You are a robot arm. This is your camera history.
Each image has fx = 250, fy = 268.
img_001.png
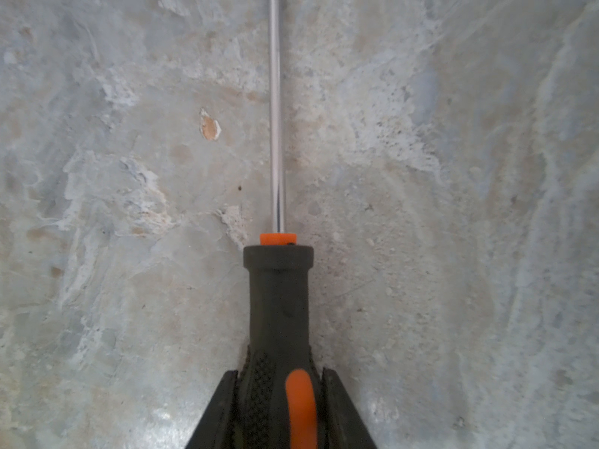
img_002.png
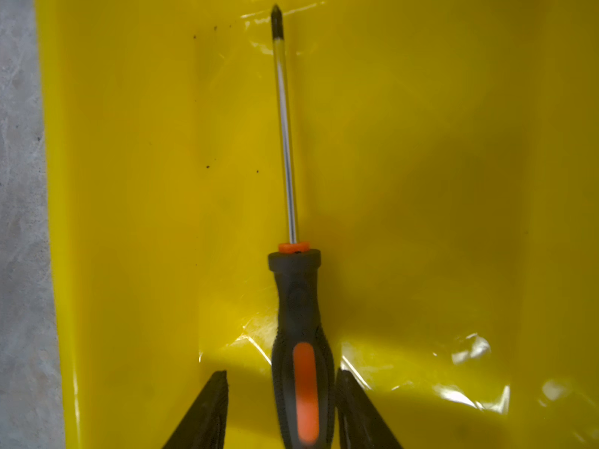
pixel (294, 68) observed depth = 12.7 centimeters
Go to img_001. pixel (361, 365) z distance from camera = 9.8 centimeters
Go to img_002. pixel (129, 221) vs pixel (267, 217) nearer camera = Pixel (129, 221)
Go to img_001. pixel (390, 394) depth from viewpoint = 9.8 centimeters
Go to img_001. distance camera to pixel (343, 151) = 10.3 centimeters
